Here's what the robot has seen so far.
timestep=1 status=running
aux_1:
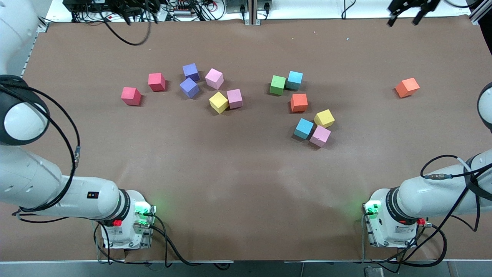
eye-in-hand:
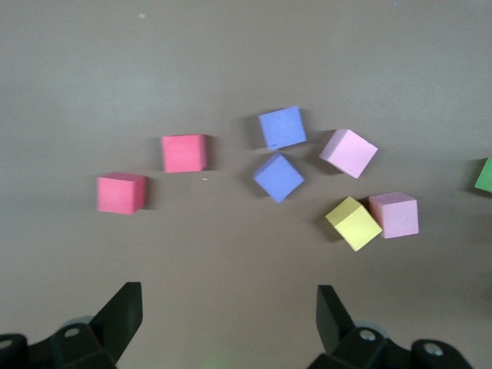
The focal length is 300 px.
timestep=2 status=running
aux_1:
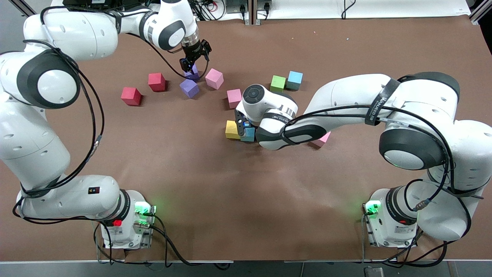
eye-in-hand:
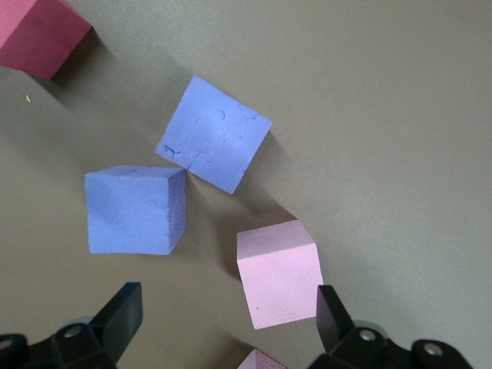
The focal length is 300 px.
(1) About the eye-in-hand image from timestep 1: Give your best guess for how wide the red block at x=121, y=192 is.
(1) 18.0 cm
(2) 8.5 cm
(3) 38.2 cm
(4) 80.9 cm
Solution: 2
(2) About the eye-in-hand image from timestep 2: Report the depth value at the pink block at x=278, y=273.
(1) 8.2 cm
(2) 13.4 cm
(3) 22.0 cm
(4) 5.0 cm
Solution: 3
